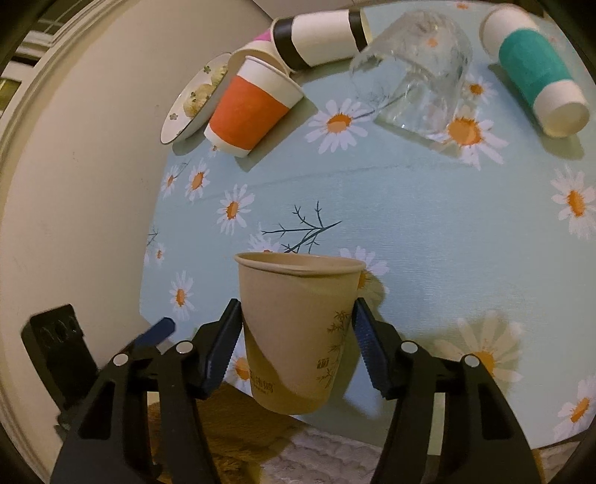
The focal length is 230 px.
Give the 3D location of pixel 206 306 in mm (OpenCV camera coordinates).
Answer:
(-94, 62, 224)

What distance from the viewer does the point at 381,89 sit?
0.15m

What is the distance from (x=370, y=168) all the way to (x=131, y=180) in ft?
2.18

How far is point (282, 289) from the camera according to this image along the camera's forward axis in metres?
0.09

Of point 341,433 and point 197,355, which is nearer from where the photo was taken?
point 197,355

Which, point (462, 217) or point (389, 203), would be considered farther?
point (389, 203)

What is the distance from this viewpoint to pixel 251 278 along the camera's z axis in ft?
0.31

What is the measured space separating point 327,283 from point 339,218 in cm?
7.9

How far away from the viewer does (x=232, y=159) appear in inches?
9.60

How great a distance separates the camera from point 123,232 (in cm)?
51.5

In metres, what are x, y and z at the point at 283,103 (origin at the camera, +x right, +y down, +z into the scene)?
(-0.011, -0.129, 0.176)

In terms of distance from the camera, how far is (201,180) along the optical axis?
0.908ft

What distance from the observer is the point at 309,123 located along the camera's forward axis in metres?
0.19

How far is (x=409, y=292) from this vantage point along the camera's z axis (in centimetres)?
12.4

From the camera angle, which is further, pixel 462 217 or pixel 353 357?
pixel 353 357

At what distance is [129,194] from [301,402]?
2.246 ft

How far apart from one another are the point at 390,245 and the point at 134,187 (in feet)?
2.26

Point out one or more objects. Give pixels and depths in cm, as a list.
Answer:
- brown paper cup [298,328]: 9.2 cm
